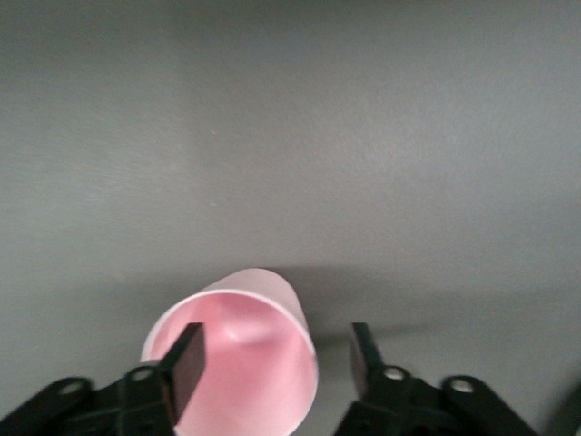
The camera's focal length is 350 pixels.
the point at (389, 393) depth from viewpoint ... 103 mm
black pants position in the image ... not in the image
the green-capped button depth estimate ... not in the image
cup pixel ... (254, 363)
